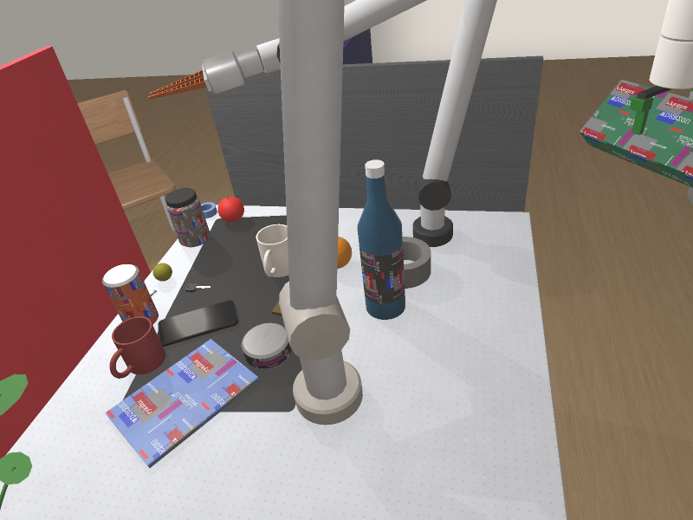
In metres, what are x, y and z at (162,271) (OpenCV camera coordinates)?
(-0.394, 0.025, 1.089)

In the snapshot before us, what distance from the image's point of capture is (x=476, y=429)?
74.8cm

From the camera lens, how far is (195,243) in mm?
1196

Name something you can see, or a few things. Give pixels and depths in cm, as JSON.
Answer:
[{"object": "ball", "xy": [162, 272], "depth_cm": 108.9}, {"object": "phone", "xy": [197, 322], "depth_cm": 98.4}, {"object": "jar", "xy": [187, 217], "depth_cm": 115.4}, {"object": "mug", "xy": [139, 351], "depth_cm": 87.2}]

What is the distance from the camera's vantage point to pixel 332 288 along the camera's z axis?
2.167ft

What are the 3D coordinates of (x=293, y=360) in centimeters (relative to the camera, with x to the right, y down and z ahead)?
(-9.3, 17.5, 89.3)

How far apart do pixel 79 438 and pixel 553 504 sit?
707mm

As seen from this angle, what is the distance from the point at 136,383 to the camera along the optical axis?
88.8 centimetres

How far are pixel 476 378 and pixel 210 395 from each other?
0.435 m

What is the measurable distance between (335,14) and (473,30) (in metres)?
0.472

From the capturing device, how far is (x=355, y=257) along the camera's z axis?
1.109m

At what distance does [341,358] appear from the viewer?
2.477 ft

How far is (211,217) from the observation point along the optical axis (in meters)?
1.310

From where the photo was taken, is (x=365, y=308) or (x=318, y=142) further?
(x=365, y=308)

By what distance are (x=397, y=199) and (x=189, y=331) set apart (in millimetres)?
724

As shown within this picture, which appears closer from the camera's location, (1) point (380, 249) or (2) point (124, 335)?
(1) point (380, 249)

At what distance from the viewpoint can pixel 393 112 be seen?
129.4 centimetres
